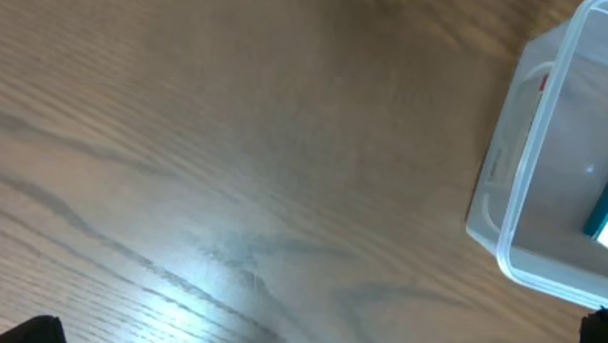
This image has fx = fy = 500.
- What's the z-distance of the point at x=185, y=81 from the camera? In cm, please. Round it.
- Roughly 38 centimeters
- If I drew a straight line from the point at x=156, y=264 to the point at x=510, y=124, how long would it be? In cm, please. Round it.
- Roughly 28 centimeters
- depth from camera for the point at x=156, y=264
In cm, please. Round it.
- Roughly 39 centimeters
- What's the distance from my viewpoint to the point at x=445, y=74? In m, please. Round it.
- Roughly 0.38 meters
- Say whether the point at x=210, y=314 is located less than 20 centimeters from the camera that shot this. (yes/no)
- No
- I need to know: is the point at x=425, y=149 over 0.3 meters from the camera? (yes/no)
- Yes
